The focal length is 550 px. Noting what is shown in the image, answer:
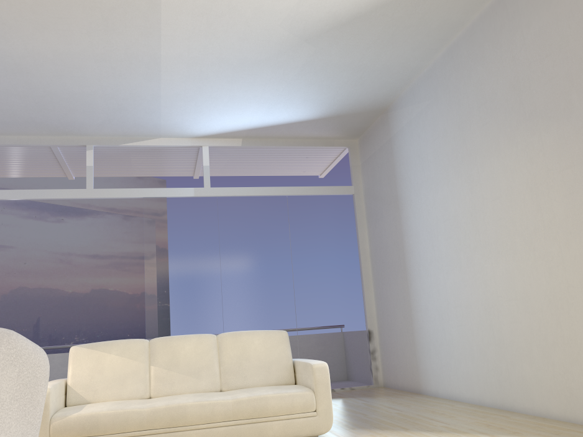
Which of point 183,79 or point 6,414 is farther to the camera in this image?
point 183,79

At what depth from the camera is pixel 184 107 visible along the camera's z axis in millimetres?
6705

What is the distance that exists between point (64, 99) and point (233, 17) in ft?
8.19

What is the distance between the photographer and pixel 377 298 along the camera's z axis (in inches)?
302

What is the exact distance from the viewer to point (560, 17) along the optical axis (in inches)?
162

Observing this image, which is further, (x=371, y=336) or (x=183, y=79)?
(x=371, y=336)

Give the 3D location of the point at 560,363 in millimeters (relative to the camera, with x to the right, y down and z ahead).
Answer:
(2045, 1102, 4197)

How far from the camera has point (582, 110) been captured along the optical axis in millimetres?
3925

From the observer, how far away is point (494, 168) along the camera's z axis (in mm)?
4957

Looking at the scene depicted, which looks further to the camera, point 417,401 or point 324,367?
point 417,401

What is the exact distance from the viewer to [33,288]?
37.7 ft

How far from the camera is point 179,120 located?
7.07 m

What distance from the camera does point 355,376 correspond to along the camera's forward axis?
7.54m

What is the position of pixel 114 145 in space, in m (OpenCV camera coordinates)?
(-2.41, -0.99, 7.47)

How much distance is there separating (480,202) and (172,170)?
5.21 meters

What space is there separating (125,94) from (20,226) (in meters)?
6.66

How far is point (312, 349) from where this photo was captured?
295 inches

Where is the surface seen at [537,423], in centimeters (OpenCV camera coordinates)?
(186, 155, 416)

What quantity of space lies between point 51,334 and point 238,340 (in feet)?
27.2

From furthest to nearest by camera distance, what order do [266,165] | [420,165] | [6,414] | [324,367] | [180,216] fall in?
[266,165] → [180,216] → [420,165] → [324,367] → [6,414]

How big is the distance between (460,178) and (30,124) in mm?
5150

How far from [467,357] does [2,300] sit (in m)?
9.27

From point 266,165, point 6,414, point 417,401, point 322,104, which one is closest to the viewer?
point 6,414
